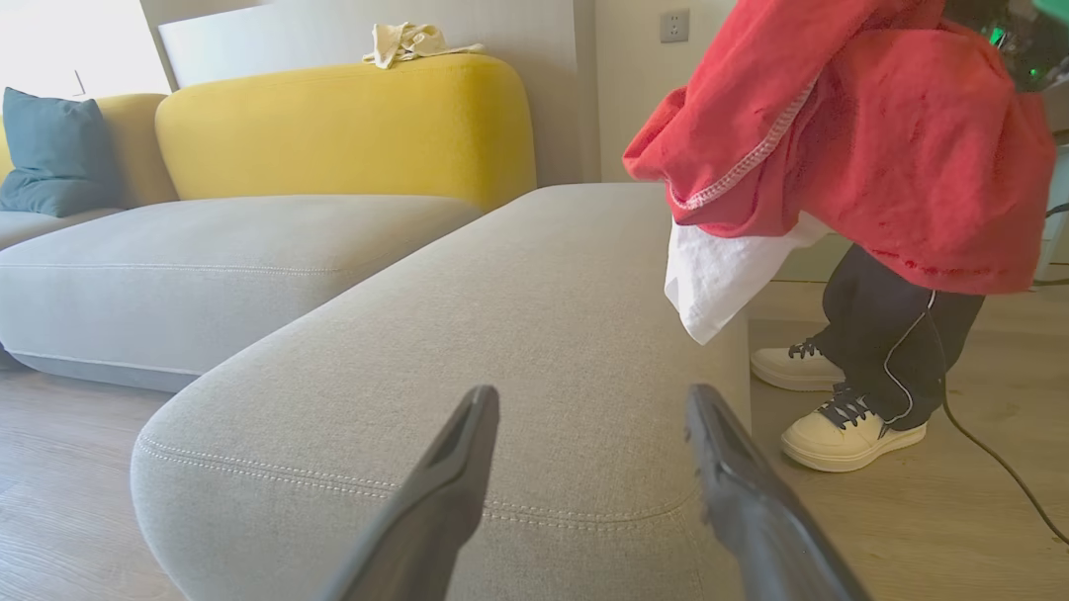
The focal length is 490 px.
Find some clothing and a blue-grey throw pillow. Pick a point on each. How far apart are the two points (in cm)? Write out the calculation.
Clothing: pixel (848, 117), depth ≈ 18.0 cm
Blue-grey throw pillow: pixel (70, 139), depth ≈ 126.7 cm
Difference across the image ≈ 166.5 cm
Depth difference = 126.7 - 18.0 = 108.7 cm
Distance = √(difference across the image² + depth difference²) = √(166.5² + 108.7²) = 198.8 cm
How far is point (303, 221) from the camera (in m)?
0.969
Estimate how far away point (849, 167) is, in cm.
18.6
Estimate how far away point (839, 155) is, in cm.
18.9
